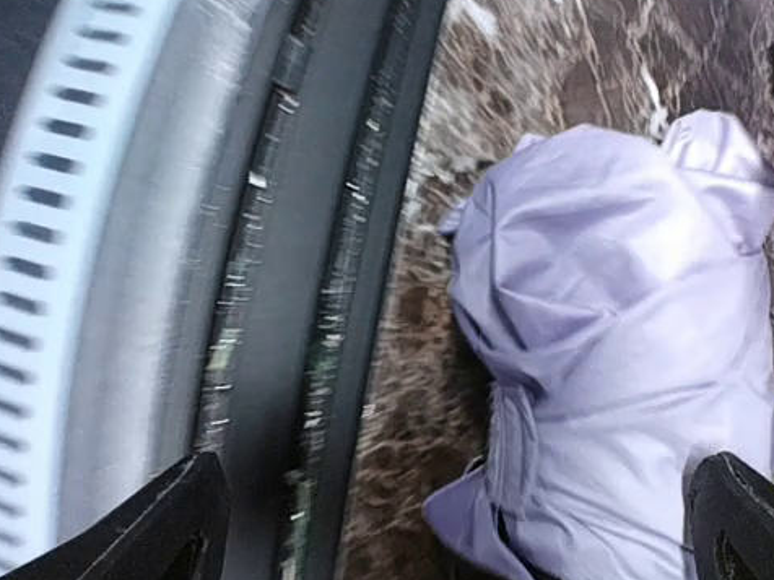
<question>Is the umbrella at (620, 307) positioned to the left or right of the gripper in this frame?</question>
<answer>Right</answer>
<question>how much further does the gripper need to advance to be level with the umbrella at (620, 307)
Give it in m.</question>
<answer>~0.022 m</answer>
